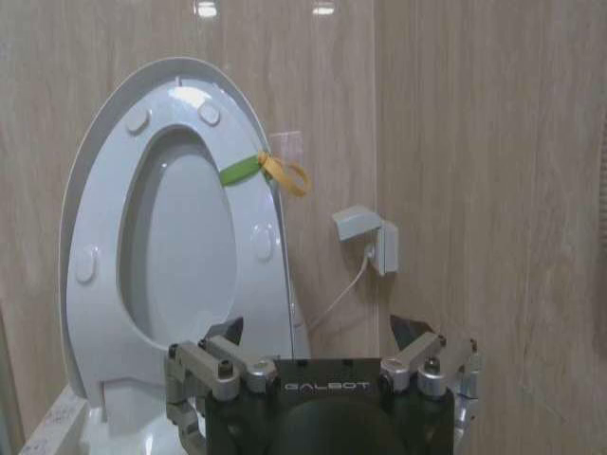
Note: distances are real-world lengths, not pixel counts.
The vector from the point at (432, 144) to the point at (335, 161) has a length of 13 inches.
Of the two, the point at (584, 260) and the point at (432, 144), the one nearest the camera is the point at (584, 260).
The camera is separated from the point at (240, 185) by 22 inches.
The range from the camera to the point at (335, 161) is 36 inches.
